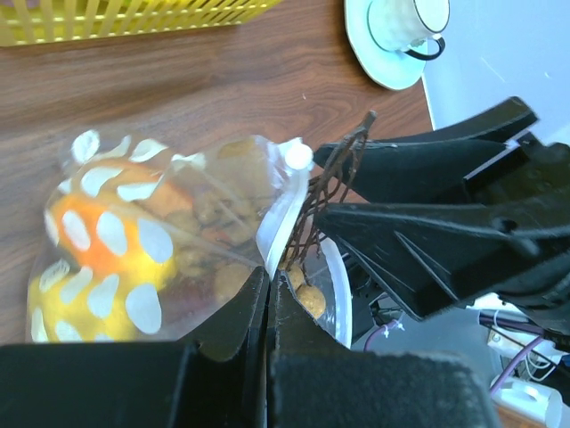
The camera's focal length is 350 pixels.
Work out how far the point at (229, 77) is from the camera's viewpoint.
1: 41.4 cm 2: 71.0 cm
1
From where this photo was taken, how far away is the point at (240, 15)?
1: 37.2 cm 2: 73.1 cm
1
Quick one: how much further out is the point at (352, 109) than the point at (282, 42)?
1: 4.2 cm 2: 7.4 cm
2
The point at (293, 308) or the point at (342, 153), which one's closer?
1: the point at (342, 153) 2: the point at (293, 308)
2
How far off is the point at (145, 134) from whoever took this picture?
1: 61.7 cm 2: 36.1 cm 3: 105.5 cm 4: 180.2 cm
2
